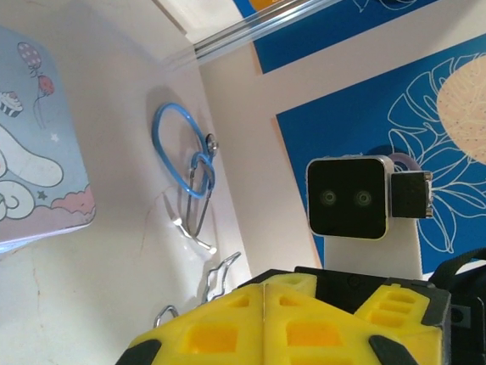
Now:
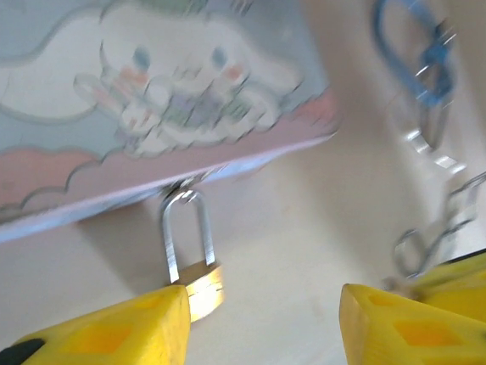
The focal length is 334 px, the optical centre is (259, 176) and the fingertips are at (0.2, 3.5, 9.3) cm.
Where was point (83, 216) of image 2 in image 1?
out of view
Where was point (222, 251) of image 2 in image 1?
out of view
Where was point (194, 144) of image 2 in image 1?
out of view
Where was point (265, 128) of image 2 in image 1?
[18, 217]
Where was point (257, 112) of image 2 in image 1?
[12, 203]
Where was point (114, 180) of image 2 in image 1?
out of view
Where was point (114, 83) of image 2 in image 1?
out of view
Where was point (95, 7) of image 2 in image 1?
out of view
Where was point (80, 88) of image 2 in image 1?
out of view
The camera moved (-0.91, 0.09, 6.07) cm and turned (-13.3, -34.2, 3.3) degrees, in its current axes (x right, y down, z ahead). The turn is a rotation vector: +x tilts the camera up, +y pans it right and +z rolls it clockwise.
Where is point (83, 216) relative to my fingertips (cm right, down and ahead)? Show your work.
Same point in image 1: out of view, so can't triangulate
Depth ≈ 15.9 cm
Right of the camera = (x − centre x) × depth ÷ focal length = (83 − 259) × 15.9 ÷ 334 = -8.4 cm
Down from the camera = (y − centre y) × depth ÷ focal length = (216 − 176) × 15.9 ÷ 334 = 1.9 cm
Offset = (right, down, depth) − fingertips = (-8.4, 1.9, 15.9) − (0.2, 3.5, 9.3) = (-8.6, -1.6, 6.6) cm
Is that point where the fingertips would close? no
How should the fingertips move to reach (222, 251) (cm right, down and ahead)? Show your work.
Same point in image 1: out of view, so can't triangulate
Depth ≈ 20.5 cm
Right of the camera = (x − centre x) × depth ÷ focal length = (222 − 259) × 20.5 ÷ 334 = -2.3 cm
Down from the camera = (y − centre y) × depth ÷ focal length = (251 − 176) × 20.5 ÷ 334 = 4.6 cm
Offset = (right, down, depth) − fingertips = (-2.3, 4.6, 20.5) − (0.2, 3.5, 9.3) = (-2.5, 1.1, 11.2) cm
Is that point where the fingertips would close? no
